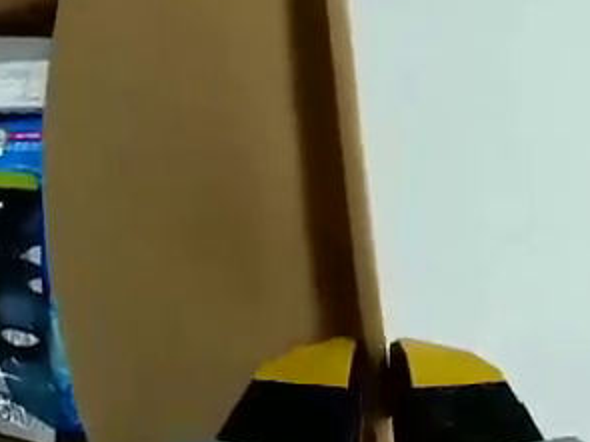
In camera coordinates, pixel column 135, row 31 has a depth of 6.6 inches.
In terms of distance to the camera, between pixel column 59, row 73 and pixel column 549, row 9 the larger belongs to pixel column 549, row 9.
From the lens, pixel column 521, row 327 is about 12.5 inches away.
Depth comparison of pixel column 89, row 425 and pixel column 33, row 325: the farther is pixel column 33, row 325.
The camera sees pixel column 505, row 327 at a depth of 12.4 inches.
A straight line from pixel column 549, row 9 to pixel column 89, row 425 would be 19.6 inches long.
